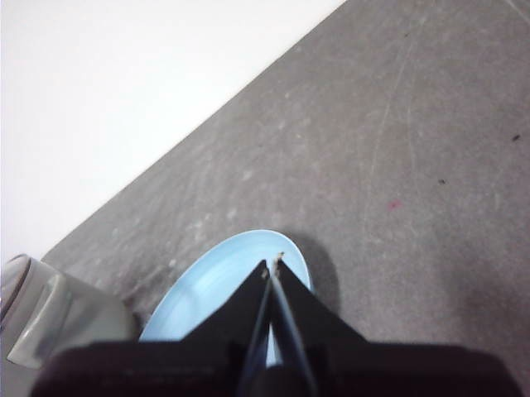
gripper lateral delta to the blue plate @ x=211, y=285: 0.059 m left
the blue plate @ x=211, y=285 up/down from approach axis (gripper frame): 0.142 m down
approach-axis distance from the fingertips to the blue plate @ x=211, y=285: 0.196 m
